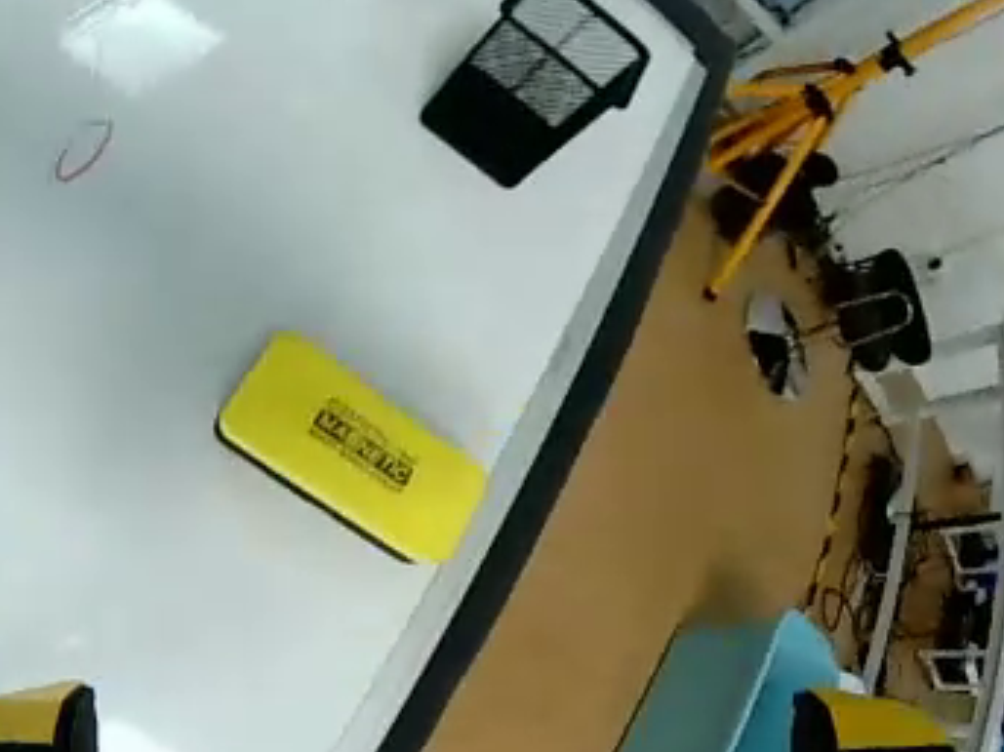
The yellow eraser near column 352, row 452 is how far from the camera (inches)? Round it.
9 in
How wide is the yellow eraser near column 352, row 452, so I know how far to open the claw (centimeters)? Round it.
5 cm
